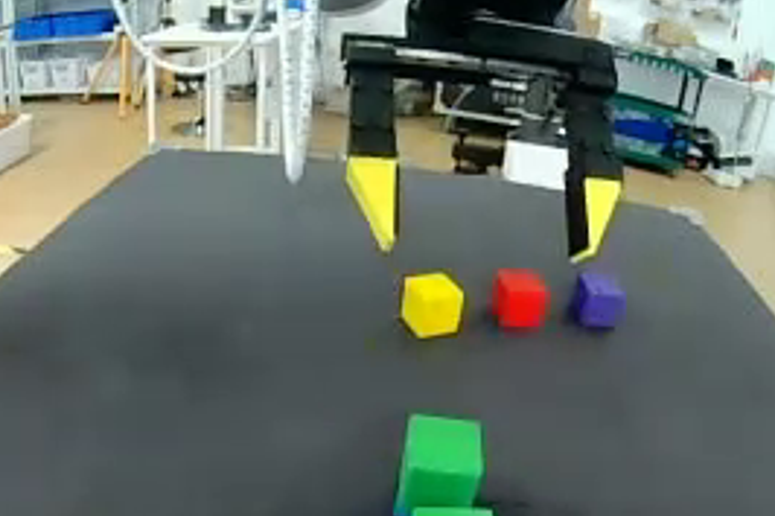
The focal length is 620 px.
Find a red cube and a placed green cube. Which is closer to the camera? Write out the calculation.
Red cube: pixel (522, 295), depth ≈ 42.6 cm
Placed green cube: pixel (438, 476), depth ≈ 23.6 cm
Compare the depths: 23.6 < 42.6
Answer: placed green cube
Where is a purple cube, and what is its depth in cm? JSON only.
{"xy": [601, 295], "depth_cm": 43.6}
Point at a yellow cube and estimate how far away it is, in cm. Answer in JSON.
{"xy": [432, 295], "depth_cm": 40.9}
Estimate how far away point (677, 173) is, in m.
3.758
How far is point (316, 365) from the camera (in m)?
0.380
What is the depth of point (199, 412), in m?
0.332
